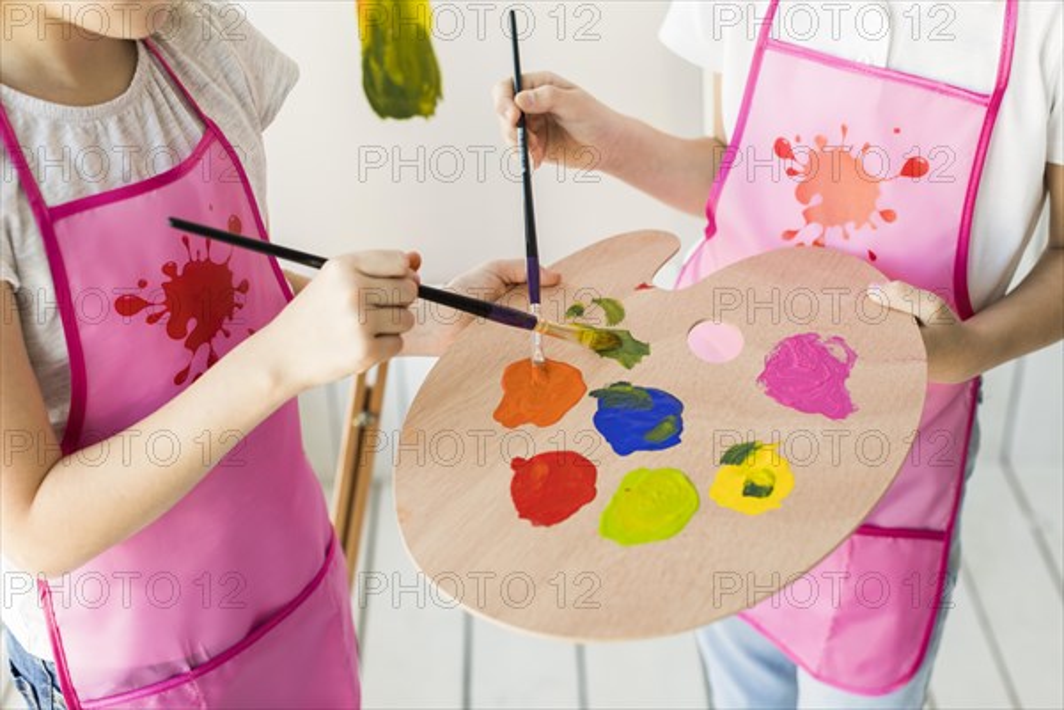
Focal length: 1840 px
Operator: Depth to the wooden paint palette @ (711, 432), please. Measure in m.
Robot: 1.16m.
Operator: Estimate depth: the paint brush @ (433, 295). Measure in m.
Robot: 1.13m.
Operator: So how far away from us is the pink apron trim @ (880, 71) in this picture (m)?
Robot: 1.29m.
